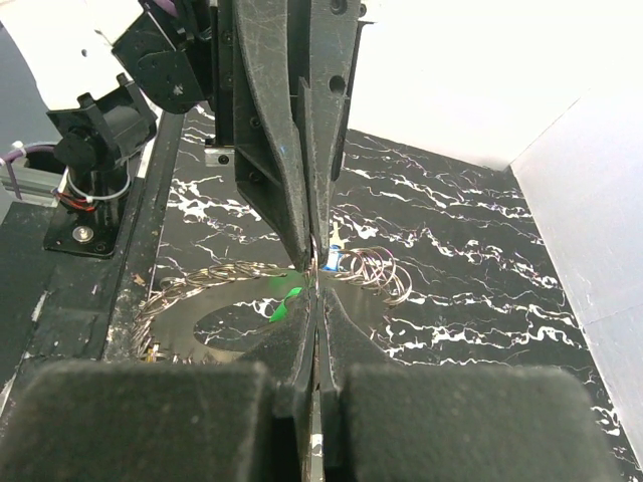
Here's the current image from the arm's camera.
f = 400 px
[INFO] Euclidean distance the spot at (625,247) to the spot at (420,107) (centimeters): 43.1
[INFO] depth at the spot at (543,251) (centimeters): 76.9
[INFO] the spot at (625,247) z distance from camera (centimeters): 64.8
